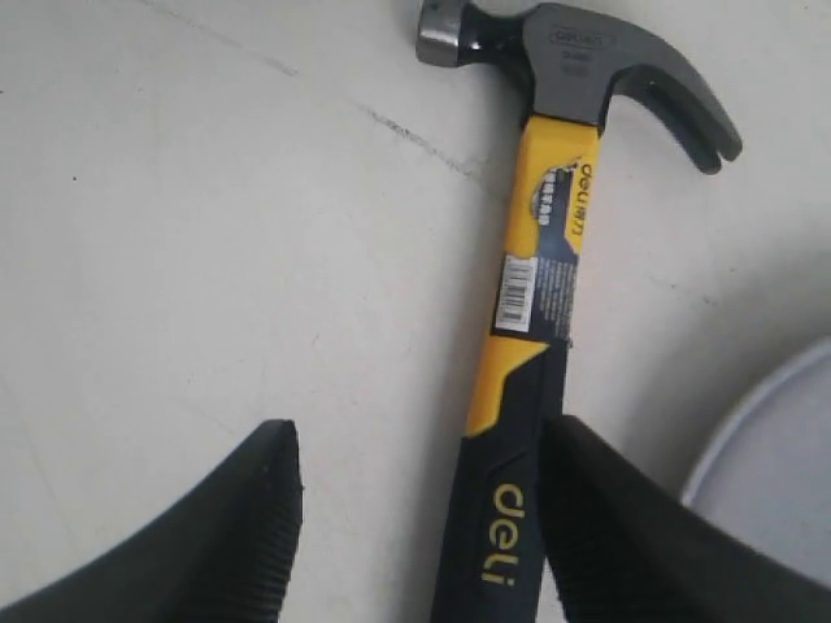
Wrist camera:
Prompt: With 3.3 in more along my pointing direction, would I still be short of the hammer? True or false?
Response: true

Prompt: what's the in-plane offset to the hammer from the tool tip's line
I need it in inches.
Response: right: 2 in / up: 3 in

